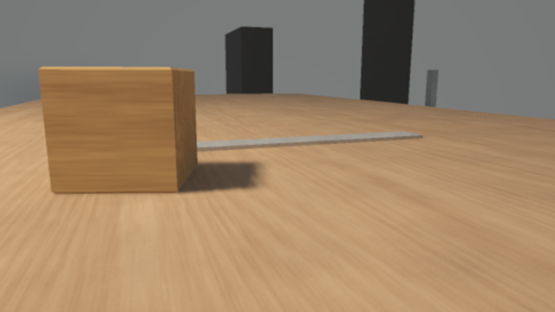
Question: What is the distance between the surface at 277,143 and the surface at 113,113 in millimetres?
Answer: 159

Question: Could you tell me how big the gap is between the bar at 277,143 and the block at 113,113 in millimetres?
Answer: 35

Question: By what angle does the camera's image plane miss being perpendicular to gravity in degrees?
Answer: 79

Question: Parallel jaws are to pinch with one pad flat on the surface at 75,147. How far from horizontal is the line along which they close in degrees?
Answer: 0

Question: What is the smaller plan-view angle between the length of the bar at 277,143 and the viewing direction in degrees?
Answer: 70

